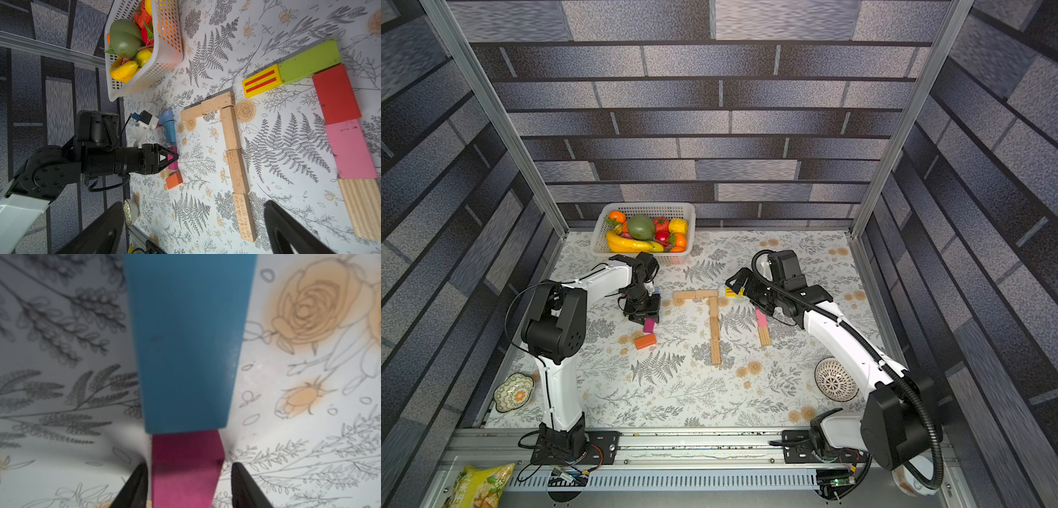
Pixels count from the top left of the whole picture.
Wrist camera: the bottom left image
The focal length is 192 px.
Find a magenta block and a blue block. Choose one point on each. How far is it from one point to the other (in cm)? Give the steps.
Magenta block: at (185, 480), depth ~ 7.7 cm
Blue block: at (189, 316), depth ~ 4.5 cm
Gap in the image plane ~ 5.4 cm
Depth gap = 7.7 - 4.5 = 3.2 cm
Distance = sqrt(gap in the image plane**2 + depth gap**2) = sqrt(5.4**2 + 3.2**2) = 6.3 cm
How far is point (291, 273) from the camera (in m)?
0.06
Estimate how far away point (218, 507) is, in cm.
12.4
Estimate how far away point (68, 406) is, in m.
0.07
